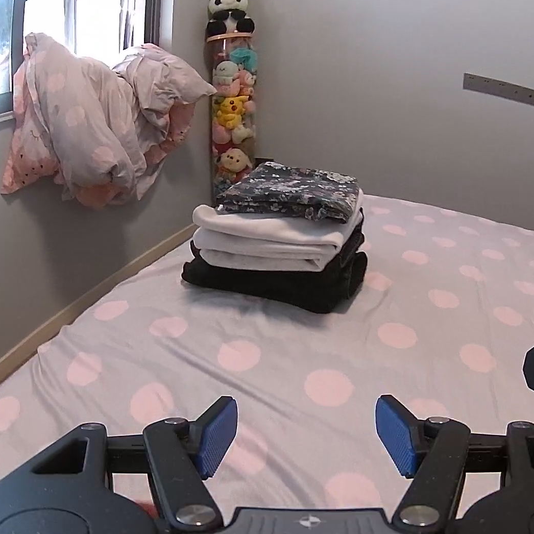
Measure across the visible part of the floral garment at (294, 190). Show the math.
Physical span ~ 24.0 cm
Endpoints: (230, 185), (358, 196)
Span in pixels = sqrt((358 - 230)**2 + (196 - 185)**2) = 128 px
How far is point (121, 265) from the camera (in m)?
1.685
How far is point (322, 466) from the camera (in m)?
0.439
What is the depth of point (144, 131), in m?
1.450
